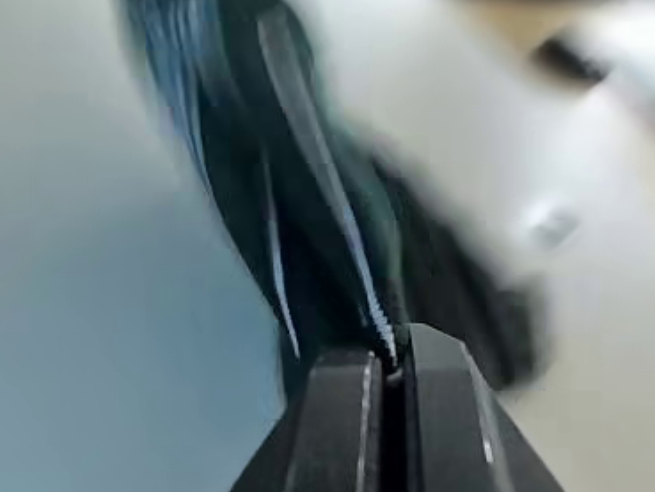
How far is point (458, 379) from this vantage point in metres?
0.072

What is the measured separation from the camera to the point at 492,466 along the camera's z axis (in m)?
0.058

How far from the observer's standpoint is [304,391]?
0.237 feet

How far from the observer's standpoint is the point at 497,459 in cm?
5.9
